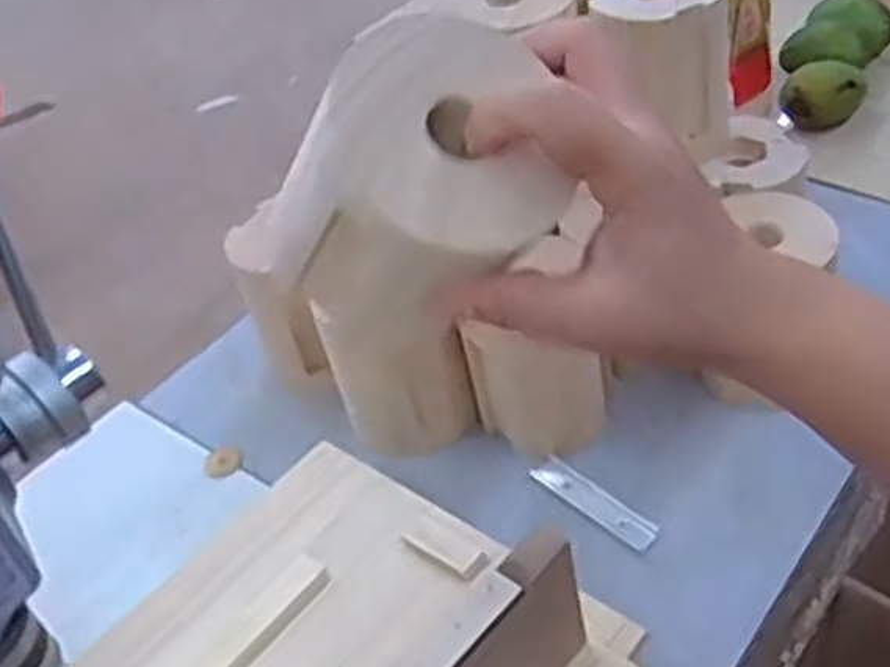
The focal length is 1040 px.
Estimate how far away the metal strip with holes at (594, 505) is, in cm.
56.5
